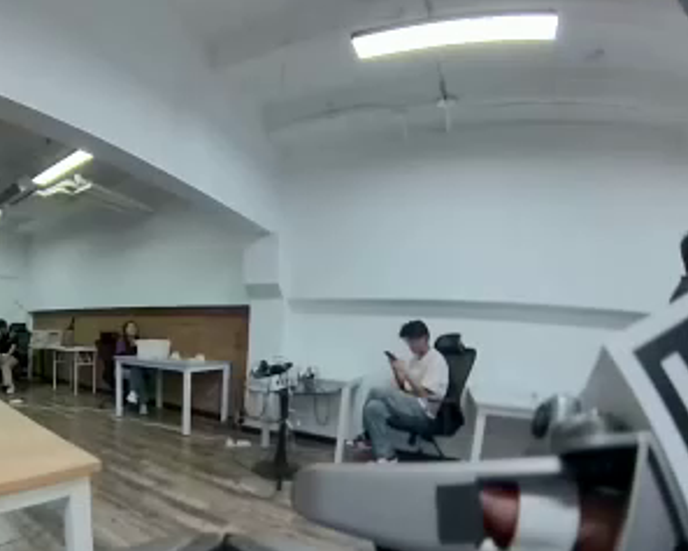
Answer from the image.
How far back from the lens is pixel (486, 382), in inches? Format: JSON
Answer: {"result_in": 126.2}
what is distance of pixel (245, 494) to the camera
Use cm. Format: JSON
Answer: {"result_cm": 189.8}
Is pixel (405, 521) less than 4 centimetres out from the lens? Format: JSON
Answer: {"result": false}
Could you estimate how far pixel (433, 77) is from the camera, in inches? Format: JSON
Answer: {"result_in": 121.9}
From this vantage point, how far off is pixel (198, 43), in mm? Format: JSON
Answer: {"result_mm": 2615}
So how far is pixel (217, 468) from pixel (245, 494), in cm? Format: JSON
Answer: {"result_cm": 46.7}
